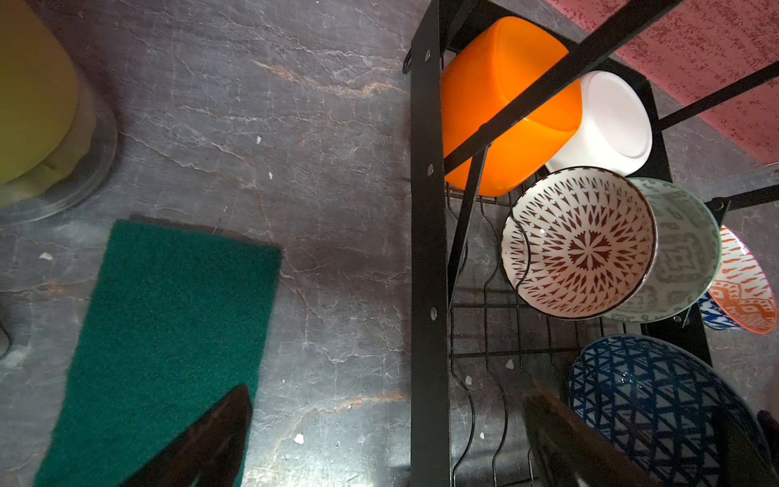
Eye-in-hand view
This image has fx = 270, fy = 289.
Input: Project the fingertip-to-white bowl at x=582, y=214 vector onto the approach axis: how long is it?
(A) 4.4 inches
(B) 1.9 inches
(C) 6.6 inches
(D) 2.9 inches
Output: C
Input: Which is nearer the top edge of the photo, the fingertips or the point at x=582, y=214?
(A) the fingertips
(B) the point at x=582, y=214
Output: B
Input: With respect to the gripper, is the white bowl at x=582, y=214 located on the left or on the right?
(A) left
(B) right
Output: B
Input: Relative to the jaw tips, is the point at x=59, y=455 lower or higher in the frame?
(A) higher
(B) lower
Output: B
